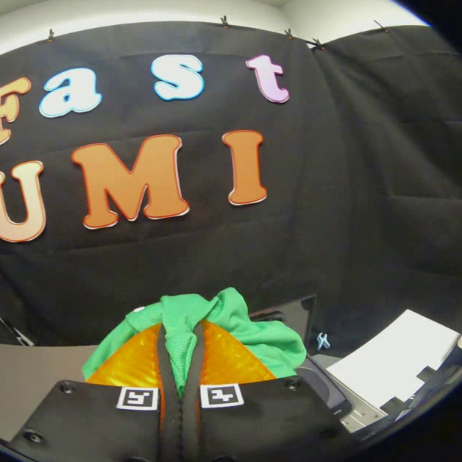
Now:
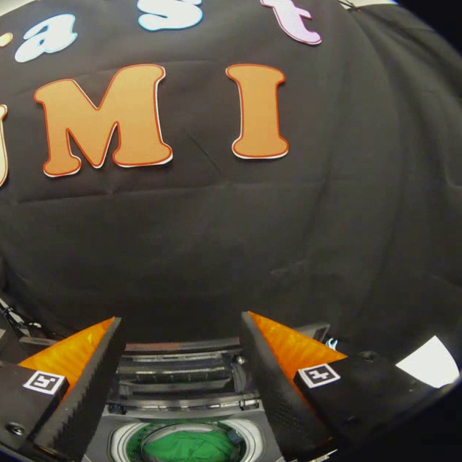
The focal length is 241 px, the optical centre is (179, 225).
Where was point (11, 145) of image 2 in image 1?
[48, 199]
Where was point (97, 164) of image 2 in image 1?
[132, 218]
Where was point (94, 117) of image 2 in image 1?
[128, 179]
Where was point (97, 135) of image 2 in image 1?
[131, 194]
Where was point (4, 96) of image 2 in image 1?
[35, 150]
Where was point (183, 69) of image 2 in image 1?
[193, 138]
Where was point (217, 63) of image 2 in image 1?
[216, 131]
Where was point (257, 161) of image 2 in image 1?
[246, 206]
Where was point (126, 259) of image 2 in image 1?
[154, 289]
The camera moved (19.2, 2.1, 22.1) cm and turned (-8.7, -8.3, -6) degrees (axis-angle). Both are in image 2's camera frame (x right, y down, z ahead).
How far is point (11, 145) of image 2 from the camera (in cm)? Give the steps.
In image 1: (48, 199)
Lens distortion: too large to triangulate
Estimated depth ≈ 60.4 cm
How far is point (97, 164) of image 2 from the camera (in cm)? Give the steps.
In image 1: (132, 218)
Lens distortion: too large to triangulate
Estimated depth ≈ 64.7 cm
